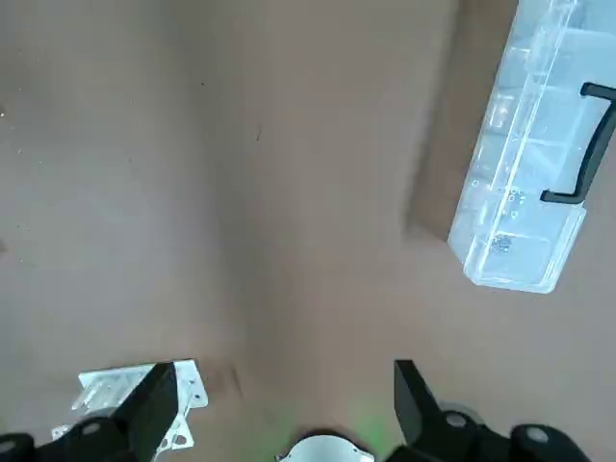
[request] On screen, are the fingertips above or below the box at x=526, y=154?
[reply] below
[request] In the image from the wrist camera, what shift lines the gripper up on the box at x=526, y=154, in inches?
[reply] 10.3 in to the right, 4.4 in up
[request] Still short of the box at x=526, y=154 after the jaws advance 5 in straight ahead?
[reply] yes
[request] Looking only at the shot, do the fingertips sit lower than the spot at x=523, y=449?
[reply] no
